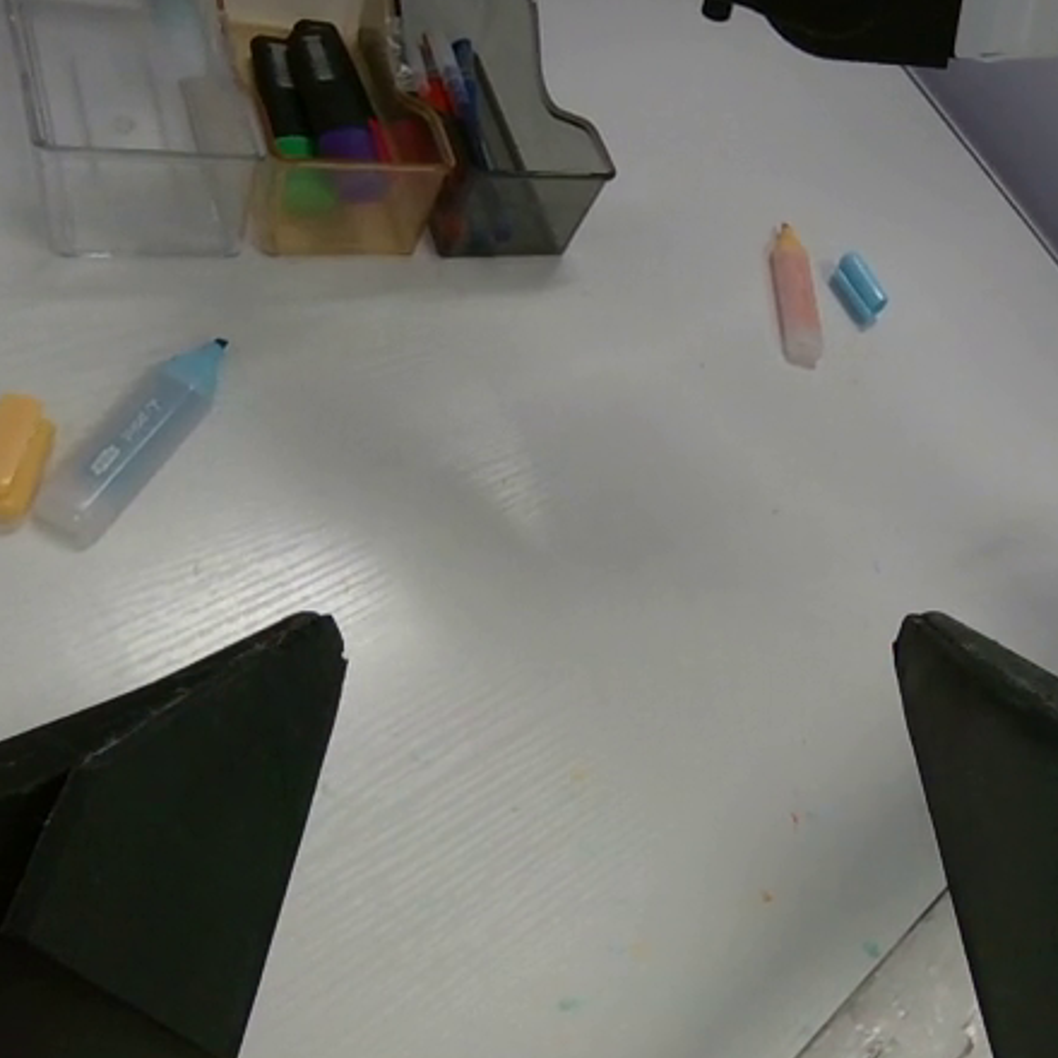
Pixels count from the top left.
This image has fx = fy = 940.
(1) How much distance separates the camera from the orange marker at pixel [787, 260]? Measure in millimetres. Reply in plain English.
Solution: Depth: 583 mm.
(2) Measure the width of the light-blue marker at pixel [121, 455] from the image. Measure in millimetres. Reply in plain English.
Solution: Approximately 26 mm.
(3) Guess how far the light-blue marker at pixel [121, 455] is from the lens. Measure in millimetres. Reply in plain English.
Solution: The depth is 351 mm.
(4) The light-blue marker at pixel [121, 455]: how long? Measure in millimetres. Reply in plain English.
Solution: 102 mm or so.
